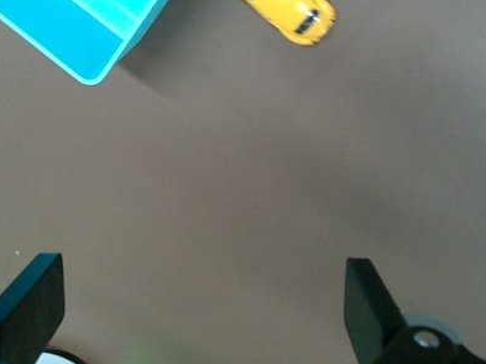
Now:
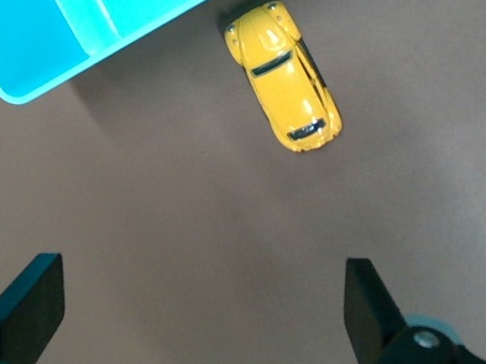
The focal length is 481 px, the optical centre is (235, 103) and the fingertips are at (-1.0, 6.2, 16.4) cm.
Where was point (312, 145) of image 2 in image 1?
[318, 34]
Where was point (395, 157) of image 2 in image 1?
[389, 19]
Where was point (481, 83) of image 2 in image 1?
out of view
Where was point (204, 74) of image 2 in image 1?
[217, 19]
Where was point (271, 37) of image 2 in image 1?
out of view
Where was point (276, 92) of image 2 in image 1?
[273, 4]
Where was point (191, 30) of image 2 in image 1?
out of view
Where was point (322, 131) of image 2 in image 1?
[320, 19]
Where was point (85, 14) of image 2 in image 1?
[113, 16]
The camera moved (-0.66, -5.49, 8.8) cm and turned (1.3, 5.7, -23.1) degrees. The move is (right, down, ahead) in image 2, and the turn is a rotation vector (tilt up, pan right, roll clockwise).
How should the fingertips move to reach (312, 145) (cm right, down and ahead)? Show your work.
Match in image 1: (318, 34)
Lens distortion: small
With the camera's turn undone = (318, 34) rotated by (-1.3, -5.7, 23.1) degrees = (288, 74)
Parallax in y = 74 - 145 = -71 px
Pixels from centre = 74 - 103 = -29 px
Depth = (focal length * move down - pixels from centre * move ahead) / parallax = (481 * (-5.49) - (-29) * 8.8) / (-71) = (-2640.69 - (-255.2)) / (-71) = -2385.49 / (-71) = 33.6 cm
Right of the camera = (x - centre x) * depth / focal length = (312 - 235) * 33.6 / 481 = 5.4 cm
Down from the camera = (y - centre y) * depth / focal length = (145 - 103) * 33.6 / 481 = 2.9 cm
From the fingertips = (right, down, depth) - fingertips = (5.4, 2.9, 33.6) - (-1.0, 6.2, 16.4) = (6.4, -3.3, 17.2) cm
Would closing now pinch that exact spot? no
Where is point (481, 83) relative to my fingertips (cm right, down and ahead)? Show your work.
Match in image 1: out of view, so can't triangulate
Depth by eye ~ 32.9 cm
Right of the camera ~ 17.0 cm
Down from the camera ~ -1.3 cm
From the fingertips = (right, down, depth) - fingertips = (17.0, -1.3, 32.9) - (-1.0, 6.2, 16.4) = (18.0, -7.5, 16.5) cm
Would closing now pinch that exact spot? no
